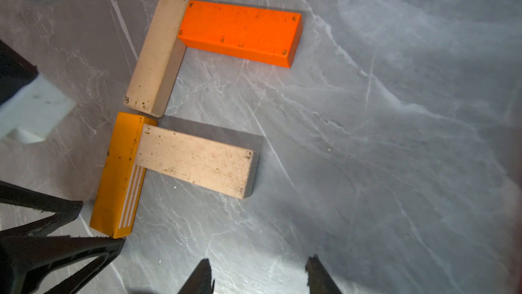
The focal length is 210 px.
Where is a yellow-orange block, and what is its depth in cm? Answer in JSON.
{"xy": [123, 174], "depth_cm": 15.6}
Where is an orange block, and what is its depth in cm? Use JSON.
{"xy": [246, 32], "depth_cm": 14.1}
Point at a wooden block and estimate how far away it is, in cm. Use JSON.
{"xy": [211, 164], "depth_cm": 13.6}
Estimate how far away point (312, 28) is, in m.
0.14
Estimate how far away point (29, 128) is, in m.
0.10
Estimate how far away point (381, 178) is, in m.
0.12
